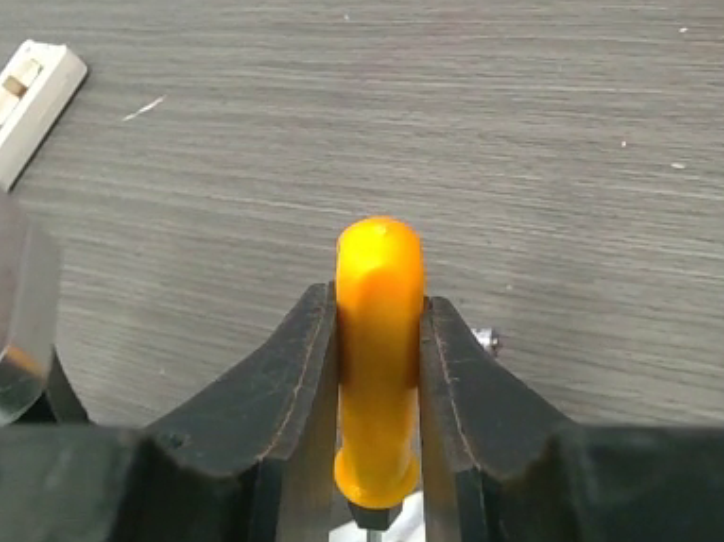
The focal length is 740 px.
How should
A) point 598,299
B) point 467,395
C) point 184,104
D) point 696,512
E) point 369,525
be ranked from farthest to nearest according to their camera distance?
point 184,104 → point 598,299 → point 369,525 → point 467,395 → point 696,512

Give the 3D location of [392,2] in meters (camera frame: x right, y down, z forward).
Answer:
(0.015, -0.129, 0.347)

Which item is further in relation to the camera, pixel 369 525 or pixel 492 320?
pixel 492 320

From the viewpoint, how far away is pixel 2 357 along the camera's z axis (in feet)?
0.34

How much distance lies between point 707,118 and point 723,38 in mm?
38

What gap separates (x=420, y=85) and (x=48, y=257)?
8.74 inches

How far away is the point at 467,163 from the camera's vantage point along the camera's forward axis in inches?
11.50

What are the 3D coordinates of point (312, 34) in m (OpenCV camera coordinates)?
(-0.024, -0.116, 0.356)

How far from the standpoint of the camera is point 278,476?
2.47 inches

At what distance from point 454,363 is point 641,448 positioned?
0.233ft

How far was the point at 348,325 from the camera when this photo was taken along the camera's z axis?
133mm

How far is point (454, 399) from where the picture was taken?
91mm

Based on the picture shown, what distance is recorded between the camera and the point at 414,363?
13.9cm

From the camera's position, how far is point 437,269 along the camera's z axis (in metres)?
0.28

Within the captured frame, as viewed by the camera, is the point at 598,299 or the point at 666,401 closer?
the point at 666,401

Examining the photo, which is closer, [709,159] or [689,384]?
[689,384]

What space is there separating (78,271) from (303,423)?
0.28m

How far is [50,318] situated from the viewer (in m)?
0.12

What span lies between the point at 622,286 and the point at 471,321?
5.3cm

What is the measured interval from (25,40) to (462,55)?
0.914 ft

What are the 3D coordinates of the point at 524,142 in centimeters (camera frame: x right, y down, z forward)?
(6.4, -5.1, 28.7)

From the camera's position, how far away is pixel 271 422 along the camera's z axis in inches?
3.31

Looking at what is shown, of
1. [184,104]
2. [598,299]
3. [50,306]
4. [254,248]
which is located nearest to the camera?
[50,306]
